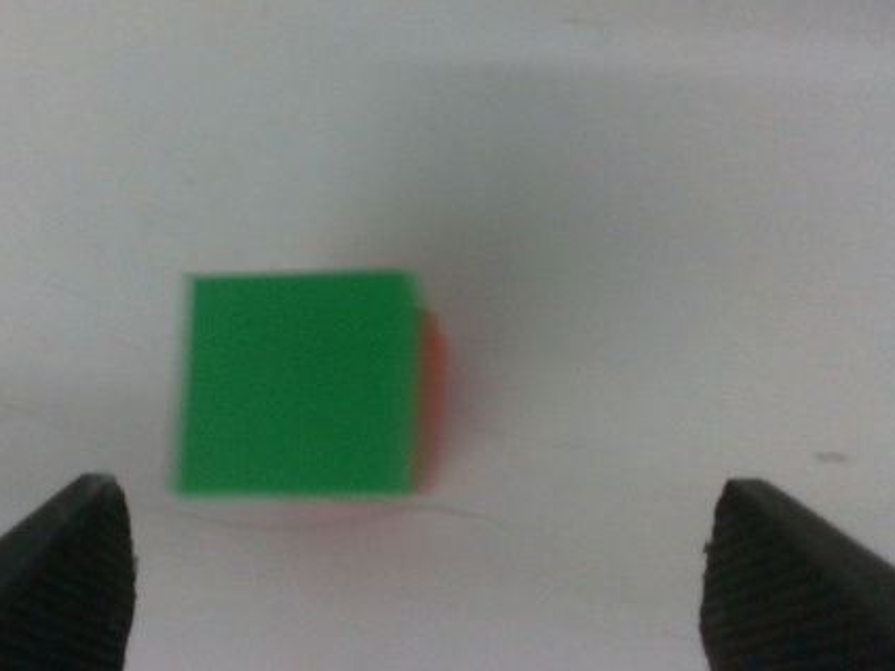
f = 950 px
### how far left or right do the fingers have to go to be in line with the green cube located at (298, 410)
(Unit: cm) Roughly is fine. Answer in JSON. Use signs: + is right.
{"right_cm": -2}

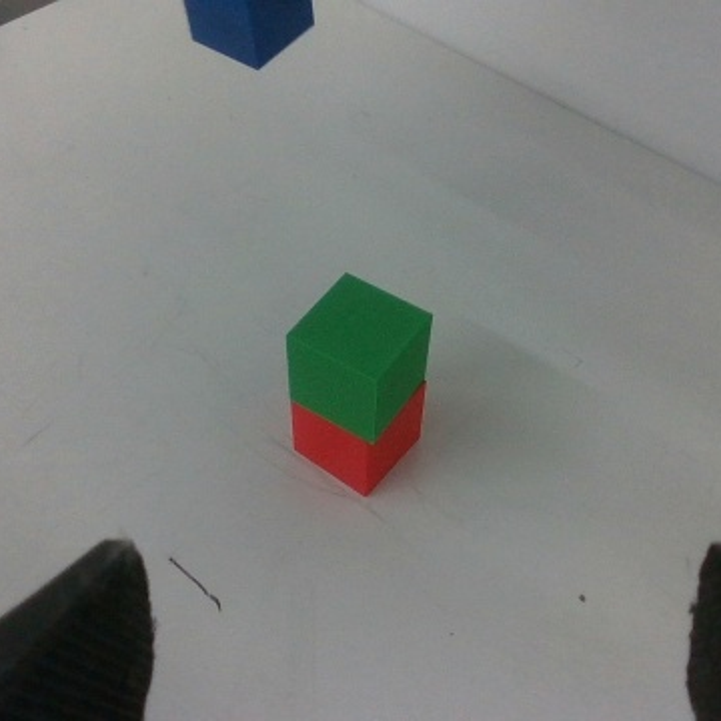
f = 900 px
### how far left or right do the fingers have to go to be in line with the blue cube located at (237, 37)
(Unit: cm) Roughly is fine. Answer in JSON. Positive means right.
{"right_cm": -8}

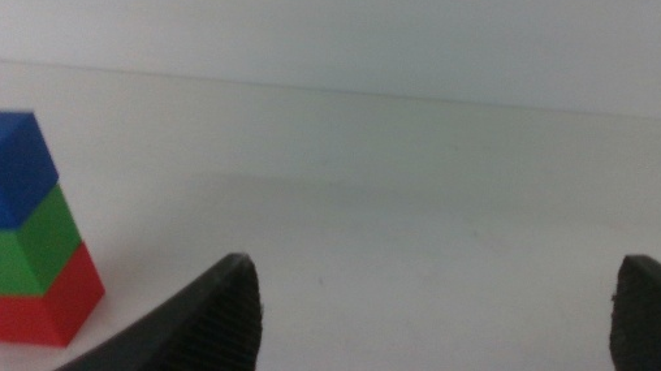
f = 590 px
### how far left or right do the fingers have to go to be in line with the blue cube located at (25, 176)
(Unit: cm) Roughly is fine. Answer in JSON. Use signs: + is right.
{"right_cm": -23}

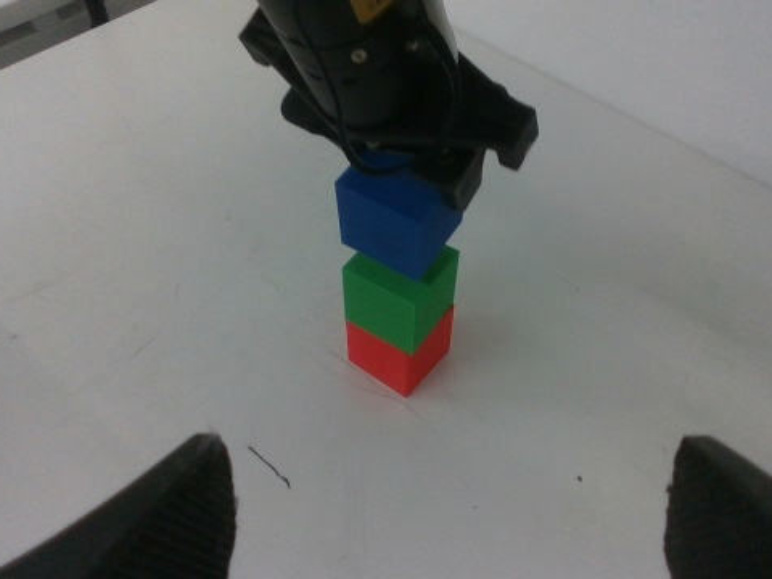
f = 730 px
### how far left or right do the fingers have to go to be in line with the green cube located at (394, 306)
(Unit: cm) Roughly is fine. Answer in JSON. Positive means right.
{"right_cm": -2}

